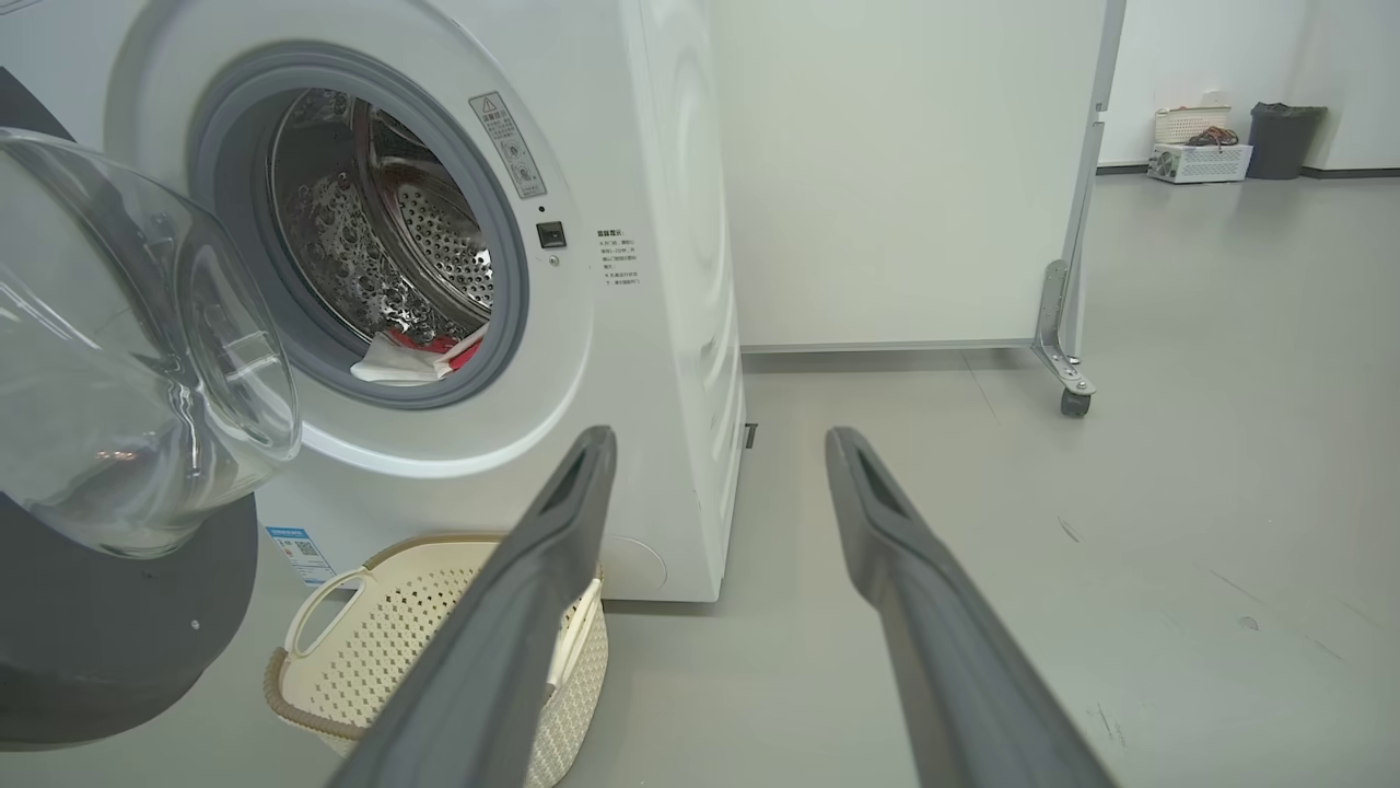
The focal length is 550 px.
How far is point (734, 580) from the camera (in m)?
0.732
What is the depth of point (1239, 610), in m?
0.602
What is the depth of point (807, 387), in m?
1.165
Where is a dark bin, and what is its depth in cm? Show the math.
Pixel: (1284, 138)
Edges: (1283, 179), (1289, 106)
Apparent size = √((1289 − 1283)² + (179 − 106)²) = 73 px
Real size ≈ 28.1 cm
Depth = focal length × real size / apparent size = 550 × 28.1 / 73 = 211.7 cm
